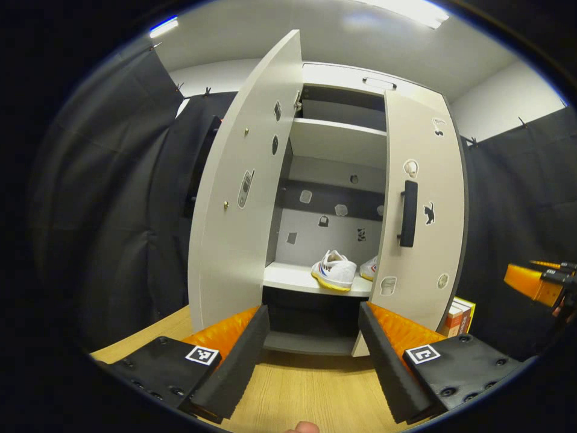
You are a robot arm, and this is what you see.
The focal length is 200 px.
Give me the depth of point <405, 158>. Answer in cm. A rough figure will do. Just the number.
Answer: 34
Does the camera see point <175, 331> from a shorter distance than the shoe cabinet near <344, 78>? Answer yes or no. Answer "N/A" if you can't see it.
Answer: no
